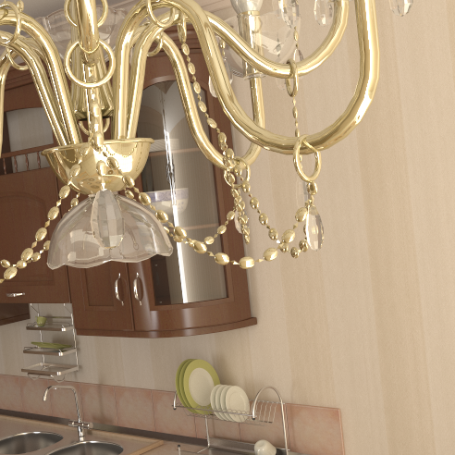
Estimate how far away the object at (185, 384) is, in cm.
288.5
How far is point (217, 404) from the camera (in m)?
2.80
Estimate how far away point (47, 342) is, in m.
3.44
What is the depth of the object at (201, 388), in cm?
287.2
